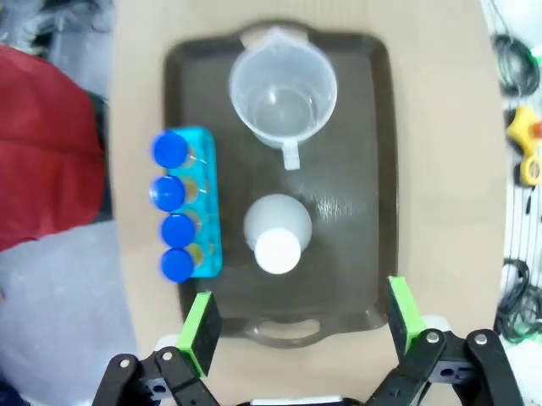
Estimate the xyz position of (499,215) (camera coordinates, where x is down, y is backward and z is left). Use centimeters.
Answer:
(1.2, -39.2, -35.4)

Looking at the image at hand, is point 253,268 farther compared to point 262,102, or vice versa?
point 253,268

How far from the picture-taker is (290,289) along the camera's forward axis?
0.403 meters

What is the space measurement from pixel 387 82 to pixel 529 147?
39.2 cm

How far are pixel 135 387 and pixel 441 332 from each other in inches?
4.15

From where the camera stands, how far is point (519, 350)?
0.509 m

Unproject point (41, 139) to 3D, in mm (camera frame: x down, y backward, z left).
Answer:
(-105, -368, 356)

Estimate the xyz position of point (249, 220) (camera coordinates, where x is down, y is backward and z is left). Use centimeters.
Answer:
(1.4, -34.7, 2.7)

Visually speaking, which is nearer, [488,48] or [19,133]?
[19,133]

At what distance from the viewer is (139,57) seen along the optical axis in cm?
37.0

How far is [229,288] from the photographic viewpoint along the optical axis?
1.325ft

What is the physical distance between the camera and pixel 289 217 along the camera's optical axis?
314 millimetres

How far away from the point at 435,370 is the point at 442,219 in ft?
1.206

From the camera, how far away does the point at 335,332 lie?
384 mm

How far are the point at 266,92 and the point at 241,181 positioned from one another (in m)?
0.117

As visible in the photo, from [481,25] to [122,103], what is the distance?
22.44 inches

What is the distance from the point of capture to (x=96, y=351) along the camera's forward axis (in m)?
1.408

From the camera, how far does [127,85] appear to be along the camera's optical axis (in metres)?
0.375

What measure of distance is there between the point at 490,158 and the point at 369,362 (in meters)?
0.364

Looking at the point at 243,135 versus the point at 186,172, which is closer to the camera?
the point at 186,172

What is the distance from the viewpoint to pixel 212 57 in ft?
1.199
